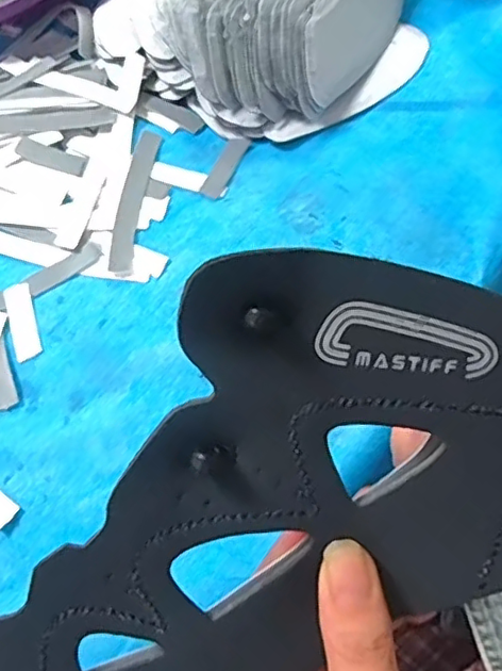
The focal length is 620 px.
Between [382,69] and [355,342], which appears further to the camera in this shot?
[382,69]

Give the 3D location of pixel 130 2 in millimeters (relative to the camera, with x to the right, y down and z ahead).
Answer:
(-80, -218, 402)

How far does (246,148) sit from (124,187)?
80 millimetres

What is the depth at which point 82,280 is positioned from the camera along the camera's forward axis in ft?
1.116

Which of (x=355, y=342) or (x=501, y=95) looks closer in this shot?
(x=355, y=342)

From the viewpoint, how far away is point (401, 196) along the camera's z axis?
369 millimetres

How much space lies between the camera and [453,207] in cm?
36.8

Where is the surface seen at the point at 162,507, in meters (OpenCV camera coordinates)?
(-0.025, 0.048, 0.171)

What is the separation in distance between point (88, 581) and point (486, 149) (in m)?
0.337

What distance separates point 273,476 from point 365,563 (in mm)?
38

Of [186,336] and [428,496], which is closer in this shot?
[186,336]

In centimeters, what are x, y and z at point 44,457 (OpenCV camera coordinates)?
(-10.1, 5.9, 29.6)

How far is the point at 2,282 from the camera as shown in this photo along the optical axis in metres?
0.339

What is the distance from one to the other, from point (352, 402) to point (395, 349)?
0.058ft

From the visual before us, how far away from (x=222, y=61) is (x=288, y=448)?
27.6cm

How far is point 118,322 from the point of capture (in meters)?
0.331

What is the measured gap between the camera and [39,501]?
0.936 ft

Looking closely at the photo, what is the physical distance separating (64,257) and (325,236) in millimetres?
148

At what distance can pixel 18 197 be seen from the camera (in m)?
0.359

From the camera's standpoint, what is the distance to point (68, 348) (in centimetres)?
32.3

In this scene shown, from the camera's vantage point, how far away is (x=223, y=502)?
6.90 inches

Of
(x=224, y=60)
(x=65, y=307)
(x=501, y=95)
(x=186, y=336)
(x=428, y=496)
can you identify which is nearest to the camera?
(x=186, y=336)

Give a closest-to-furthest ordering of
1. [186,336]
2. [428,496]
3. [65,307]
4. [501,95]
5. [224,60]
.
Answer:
[186,336], [428,496], [65,307], [224,60], [501,95]
